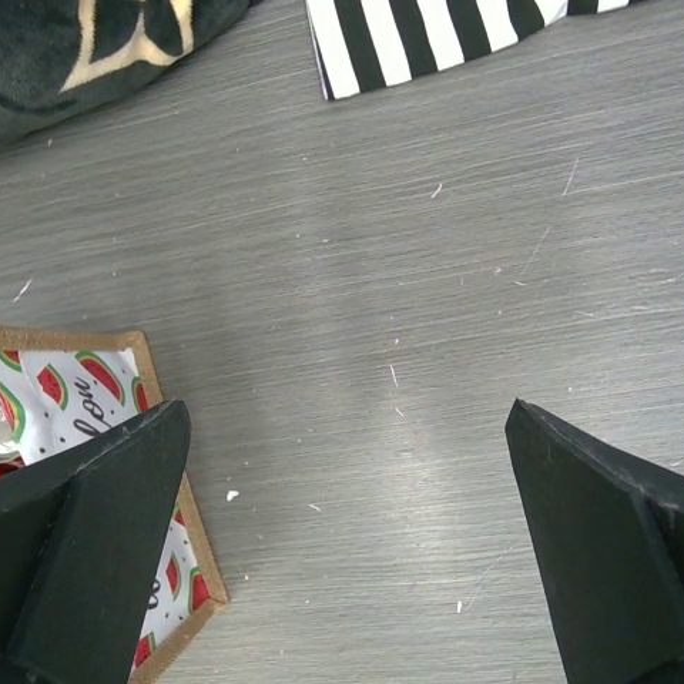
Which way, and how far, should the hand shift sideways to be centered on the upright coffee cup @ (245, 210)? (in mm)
I don't see the upright coffee cup anywhere in the frame.

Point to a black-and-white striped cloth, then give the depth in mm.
(432, 36), 393 millimetres

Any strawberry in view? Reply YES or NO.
NO

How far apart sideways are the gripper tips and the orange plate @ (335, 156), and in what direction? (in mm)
I can't answer that: there isn't an orange plate in the photo.

